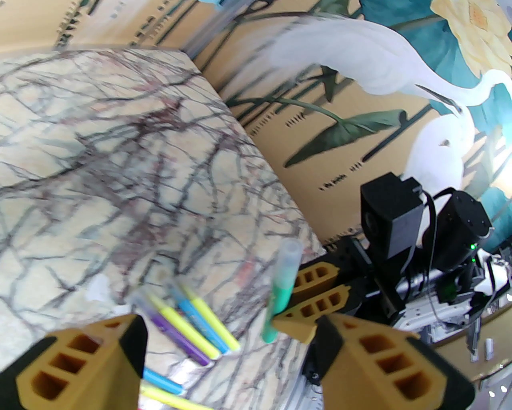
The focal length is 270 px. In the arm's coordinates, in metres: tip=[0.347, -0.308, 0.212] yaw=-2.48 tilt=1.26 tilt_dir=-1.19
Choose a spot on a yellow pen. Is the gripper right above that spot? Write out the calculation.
Yellow pen: pixel (166, 310)
Going straight down, the gripper lands at: (89, 341)
Offset right in the image ≈ 0.082 m
Offset up in the image ≈ 0.055 m
Image right, in the arm's axes = (cos(yaw), sin(yaw)) = (cos(-2.48), sin(-2.48)) = (-0.789, -0.614)
Image up, in the arm's axes = (-sin(yaw), cos(yaw)) = (0.614, -0.789)
Move = offset right * image right + offset up * image up = 0.082 * (-0.789, -0.614) + 0.055 * (0.614, -0.789) = (-0.031, -0.094) m
Target = tip + move = (0.347, -0.308) + (-0.031, -0.094) = (0.316, -0.402) m
Distance to move = sqrt((-0.031)^2 + (-0.094)^2) = 0.099 m
Lined up (within 0.02 m)? 0.099 >= 0.02, so no
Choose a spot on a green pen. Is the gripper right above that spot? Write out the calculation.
Green pen: pixel (287, 265)
Going straight down, the gripper lands at: (89, 341)
Offset right in the image ≈ 0.068 m
Offset up in the image ≈ 0.046 m
Image right, in the arm's axes = (cos(yaw), sin(yaw)) = (cos(-2.48), sin(-2.48)) = (-0.789, -0.614)
Image up, in the arm's axes = (-sin(yaw), cos(yaw)) = (0.614, -0.789)
Move = offset right * image right + offset up * image up = 0.068 * (-0.789, -0.614) + 0.046 * (0.614, -0.789) = (-0.025, -0.078) m
Target = tip + move = (0.347, -0.308) + (-0.025, -0.078) = (0.322, -0.386) m
Distance to move = sqrt((-0.025)^2 + (-0.078)^2) = 0.082 m
Lined up (within 0.02 m)? 0.082 >= 0.02, so no
